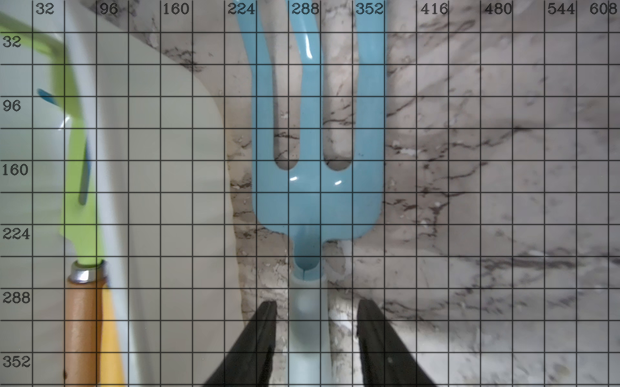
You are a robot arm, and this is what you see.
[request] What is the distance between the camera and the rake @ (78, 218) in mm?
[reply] 140 millimeters.
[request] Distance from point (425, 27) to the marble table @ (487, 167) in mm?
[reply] 56 millimeters.
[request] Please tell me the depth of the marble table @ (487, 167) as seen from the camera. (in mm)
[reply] 84 millimeters.
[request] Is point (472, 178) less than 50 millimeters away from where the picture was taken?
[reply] No.
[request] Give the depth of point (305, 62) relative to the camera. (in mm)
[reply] 96 millimeters.
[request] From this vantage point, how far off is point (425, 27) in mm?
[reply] 84 millimeters.
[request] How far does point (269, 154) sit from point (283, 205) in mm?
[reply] 24 millimeters.
